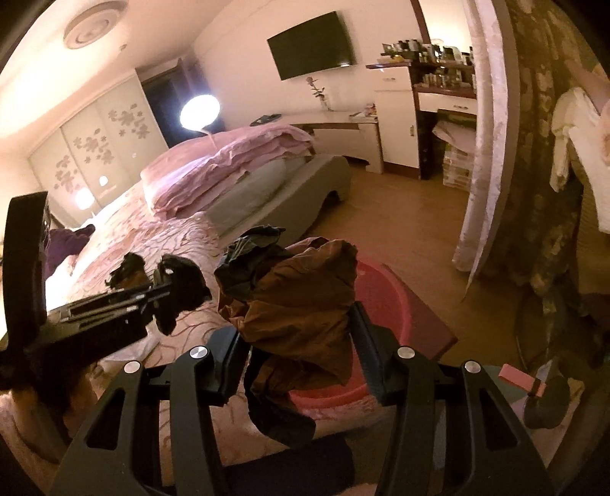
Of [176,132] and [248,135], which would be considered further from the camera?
[176,132]

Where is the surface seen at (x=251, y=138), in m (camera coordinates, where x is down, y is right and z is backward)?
(-0.543, -0.244, -1.023)

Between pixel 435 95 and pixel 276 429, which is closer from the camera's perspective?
pixel 276 429

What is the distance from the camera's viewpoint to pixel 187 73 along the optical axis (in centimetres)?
275.2

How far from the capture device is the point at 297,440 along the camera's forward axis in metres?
0.084

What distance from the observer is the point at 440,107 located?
955 millimetres

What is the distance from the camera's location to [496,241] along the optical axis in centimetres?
59.9

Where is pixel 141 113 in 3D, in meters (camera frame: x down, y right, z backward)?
(-2.161, -2.527, -2.563)

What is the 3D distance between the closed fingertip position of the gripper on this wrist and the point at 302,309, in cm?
3.5

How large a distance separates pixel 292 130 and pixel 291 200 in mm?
406

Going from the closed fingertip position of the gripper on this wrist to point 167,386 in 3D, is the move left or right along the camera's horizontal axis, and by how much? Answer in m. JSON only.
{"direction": "left", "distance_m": 0.046}

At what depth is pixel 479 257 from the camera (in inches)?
21.89

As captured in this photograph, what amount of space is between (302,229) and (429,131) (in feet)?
3.522

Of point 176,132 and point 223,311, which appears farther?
point 176,132

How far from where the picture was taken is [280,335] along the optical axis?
0.089 m

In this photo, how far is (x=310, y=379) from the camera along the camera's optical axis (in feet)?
0.313

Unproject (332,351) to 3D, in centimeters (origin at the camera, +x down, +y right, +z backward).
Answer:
(4.3, 1.3, -9.4)

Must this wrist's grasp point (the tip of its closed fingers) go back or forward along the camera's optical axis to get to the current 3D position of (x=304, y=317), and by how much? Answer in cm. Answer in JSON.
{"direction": "back", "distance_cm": 3.5}

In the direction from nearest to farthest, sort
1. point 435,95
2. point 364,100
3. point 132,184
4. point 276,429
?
1. point 276,429
2. point 435,95
3. point 364,100
4. point 132,184

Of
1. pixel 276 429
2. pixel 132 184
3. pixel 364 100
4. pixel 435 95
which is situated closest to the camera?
pixel 276 429

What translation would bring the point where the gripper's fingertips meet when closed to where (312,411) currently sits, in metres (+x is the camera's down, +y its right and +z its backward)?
(0.125, 0.009, -0.067)

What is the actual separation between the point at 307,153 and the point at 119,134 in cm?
334.1

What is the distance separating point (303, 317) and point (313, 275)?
0.73 inches

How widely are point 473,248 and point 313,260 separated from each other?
820 mm

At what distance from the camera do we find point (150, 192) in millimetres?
931

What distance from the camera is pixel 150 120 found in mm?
2714

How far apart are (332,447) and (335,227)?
114.8 centimetres
